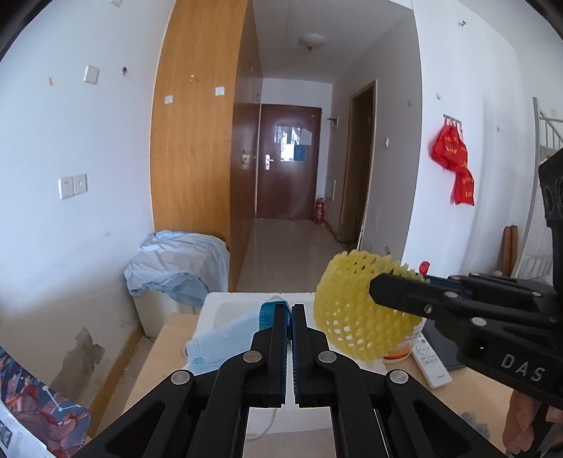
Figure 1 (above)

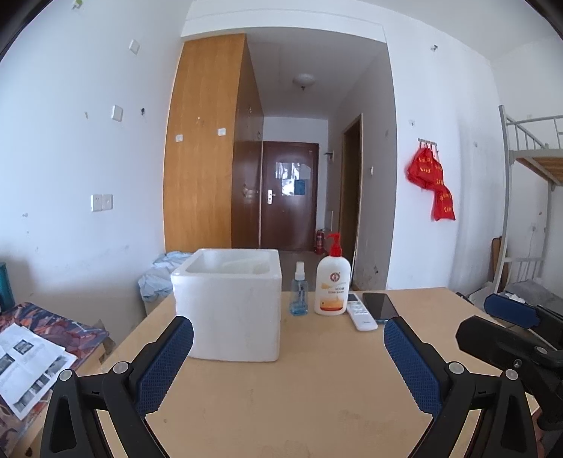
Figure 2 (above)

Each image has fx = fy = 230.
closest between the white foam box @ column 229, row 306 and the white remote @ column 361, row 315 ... white foam box
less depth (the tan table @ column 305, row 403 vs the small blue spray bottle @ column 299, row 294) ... tan table
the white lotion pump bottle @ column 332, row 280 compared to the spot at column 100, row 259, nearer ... white lotion pump bottle @ column 332, row 280
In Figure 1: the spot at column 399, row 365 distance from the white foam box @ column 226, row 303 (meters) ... 0.3
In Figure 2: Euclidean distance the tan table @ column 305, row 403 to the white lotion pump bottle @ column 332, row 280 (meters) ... 0.3
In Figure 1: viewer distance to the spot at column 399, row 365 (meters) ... 0.3
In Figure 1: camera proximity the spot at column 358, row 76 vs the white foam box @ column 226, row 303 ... white foam box @ column 226, row 303
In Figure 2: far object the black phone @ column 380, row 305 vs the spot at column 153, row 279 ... spot at column 153, row 279
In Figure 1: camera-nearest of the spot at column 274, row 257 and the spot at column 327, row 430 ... spot at column 327, row 430
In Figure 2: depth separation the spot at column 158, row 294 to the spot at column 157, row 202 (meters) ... 0.3
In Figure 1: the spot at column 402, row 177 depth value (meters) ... 1.6
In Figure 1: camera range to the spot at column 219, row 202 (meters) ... 1.5
